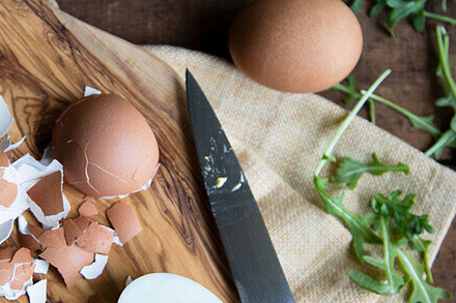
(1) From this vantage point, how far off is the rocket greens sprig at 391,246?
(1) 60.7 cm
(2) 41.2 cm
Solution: (2) 41.2 cm
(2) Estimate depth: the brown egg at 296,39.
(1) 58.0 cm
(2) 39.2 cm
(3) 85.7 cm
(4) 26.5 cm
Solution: (2) 39.2 cm
